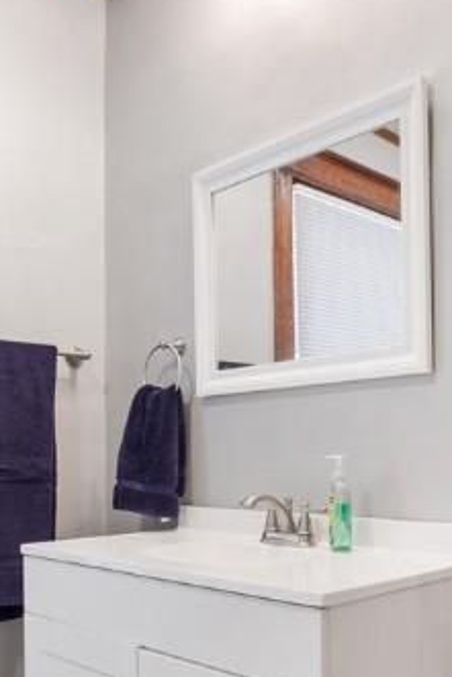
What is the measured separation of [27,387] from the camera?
6.87 ft

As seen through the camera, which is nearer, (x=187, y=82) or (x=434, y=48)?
(x=434, y=48)

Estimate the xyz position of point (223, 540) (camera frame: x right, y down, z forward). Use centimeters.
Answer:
(0, 49, 177)

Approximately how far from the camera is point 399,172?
1.51 m

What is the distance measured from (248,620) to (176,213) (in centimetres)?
128

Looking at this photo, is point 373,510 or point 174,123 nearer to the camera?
point 373,510

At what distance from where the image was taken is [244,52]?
1.96 m

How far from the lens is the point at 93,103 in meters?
2.47

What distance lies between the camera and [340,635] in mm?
999

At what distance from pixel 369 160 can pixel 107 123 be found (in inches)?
44.0

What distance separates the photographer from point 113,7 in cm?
249

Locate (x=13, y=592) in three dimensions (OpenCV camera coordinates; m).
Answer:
(-0.54, 0.65, 1.92)

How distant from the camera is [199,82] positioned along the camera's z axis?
210cm

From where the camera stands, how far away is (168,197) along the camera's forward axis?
217 cm

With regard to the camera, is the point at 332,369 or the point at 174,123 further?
the point at 174,123

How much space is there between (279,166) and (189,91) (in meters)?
0.46

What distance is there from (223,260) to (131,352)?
48cm

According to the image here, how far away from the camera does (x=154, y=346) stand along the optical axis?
7.10ft

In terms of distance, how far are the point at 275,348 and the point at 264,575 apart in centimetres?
69

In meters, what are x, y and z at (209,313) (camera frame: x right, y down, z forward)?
(-0.03, -0.05, 1.95)

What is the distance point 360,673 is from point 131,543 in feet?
2.66

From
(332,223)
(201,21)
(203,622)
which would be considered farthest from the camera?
(201,21)

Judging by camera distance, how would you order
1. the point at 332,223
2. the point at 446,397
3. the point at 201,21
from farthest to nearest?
the point at 201,21
the point at 332,223
the point at 446,397
